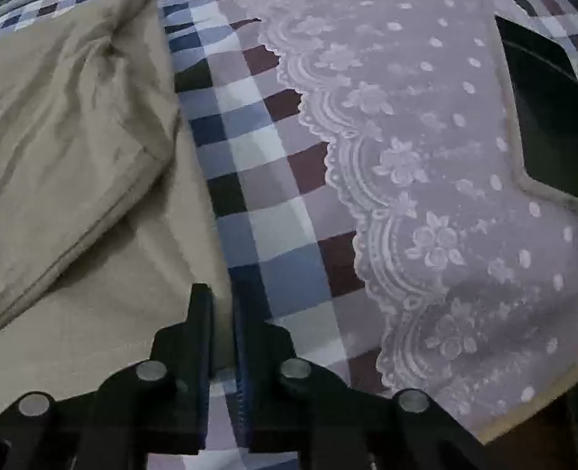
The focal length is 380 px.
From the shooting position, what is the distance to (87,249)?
6.33 inches

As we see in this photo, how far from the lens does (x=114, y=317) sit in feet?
0.483

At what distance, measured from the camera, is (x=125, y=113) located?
18.2 cm

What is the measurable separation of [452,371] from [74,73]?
0.900 ft

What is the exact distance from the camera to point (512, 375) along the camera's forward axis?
14.2cm

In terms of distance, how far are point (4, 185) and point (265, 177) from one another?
0.150 m

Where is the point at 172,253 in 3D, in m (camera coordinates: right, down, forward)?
(-0.049, 0.008, 0.158)

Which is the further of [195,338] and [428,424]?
[195,338]

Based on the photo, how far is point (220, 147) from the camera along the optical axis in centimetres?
18.7

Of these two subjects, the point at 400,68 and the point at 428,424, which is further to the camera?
the point at 400,68

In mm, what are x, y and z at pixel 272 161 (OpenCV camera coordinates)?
(-8, -35, 180)

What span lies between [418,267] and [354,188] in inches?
1.80

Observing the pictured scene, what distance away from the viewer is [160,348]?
0.306 ft

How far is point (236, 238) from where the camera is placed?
0.162 m

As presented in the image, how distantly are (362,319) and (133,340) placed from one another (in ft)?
0.302

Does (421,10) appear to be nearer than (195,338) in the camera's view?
No

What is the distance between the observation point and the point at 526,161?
0.602 ft

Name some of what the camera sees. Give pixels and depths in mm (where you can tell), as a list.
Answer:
- tablet (552, 119)
- bed (278, 163): 180 mm
